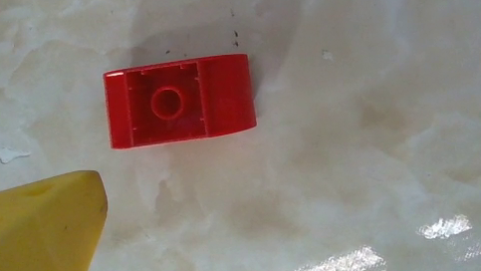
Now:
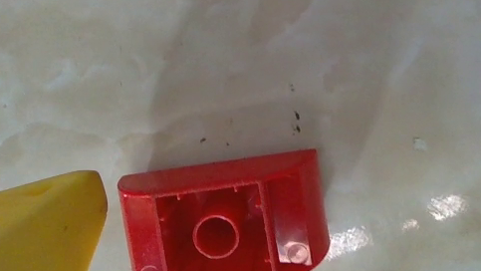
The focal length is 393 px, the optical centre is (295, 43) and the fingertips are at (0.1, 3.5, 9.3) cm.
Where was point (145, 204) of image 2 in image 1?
[119, 79]
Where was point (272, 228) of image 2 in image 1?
[206, 95]
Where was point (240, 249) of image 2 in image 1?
[184, 115]
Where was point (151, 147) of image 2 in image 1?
[130, 57]
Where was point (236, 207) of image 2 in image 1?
[183, 84]
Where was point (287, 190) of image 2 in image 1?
[219, 70]
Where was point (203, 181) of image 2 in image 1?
[160, 64]
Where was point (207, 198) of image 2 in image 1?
[163, 77]
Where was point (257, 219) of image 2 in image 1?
[196, 91]
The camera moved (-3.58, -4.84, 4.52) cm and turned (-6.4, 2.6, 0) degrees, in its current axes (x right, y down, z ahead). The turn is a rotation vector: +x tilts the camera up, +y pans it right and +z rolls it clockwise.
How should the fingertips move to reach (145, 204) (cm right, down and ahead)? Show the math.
Match in image 1: (119, 79)
Lens distortion: small
Without the rotation = (119, 79) rotated by (6.4, -2.6, 0) degrees = (98, 35)
Disparity in y = 35 - 204 = -169 px
Pixels from centre = 35 - 43 = -8 px
Depth = (focal length * move down - pixels from centre * move ahead) / disparity = (393 * (-4.84) - (-8) * 4.52) / (-169) = (-1902.12 - (-36.16)) / (-169) = -1865.96 / (-169) = 11.0 cm
Right of the camera = (x - centre x) * depth / focal length = (145 - 295) * 11.0 / 393 = -4.2 cm
Down from the camera = (y - centre y) * depth / focal length = (204 - 43) * 11.0 / 393 = 4.5 cm
Offset = (right, down, depth) - fingertips = (-4.2, 4.5, 11.0) - (0.1, 3.5, 9.3) = (-4.3, 1.0, 1.7) cm
Would closing now pinch that exact spot? maybe
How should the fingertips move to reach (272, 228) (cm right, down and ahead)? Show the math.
Match in image 1: (206, 95)
Lens distortion: small
Without the rotation = (206, 95) rotated by (6.4, -2.6, 0) degrees = (188, 51)
Disparity in y = 51 - 228 = -177 px
Pixels from centre = 51 - 43 = 8 px
Depth = (focal length * move down - pixels from centre * move ahead) / disparity = (393 * (-4.84) - 8 * 4.52) / (-177) = (-1902.12 - 36.16) / (-177) = -1938.28 / (-177) = 11.0 cm
Right of the camera = (x - centre x) * depth / focal length = (272 - 295) * 11.0 / 393 = -0.6 cm
Down from the camera = (y - centre y) * depth / focal length = (228 - 43) * 11.0 / 393 = 5.2 cm
Offset = (right, down, depth) - fingertips = (-0.6, 5.2, 11.0) - (0.1, 3.5, 9.3) = (-0.7, 1.7, 1.7) cm
Would closing now pinch that exact spot? no
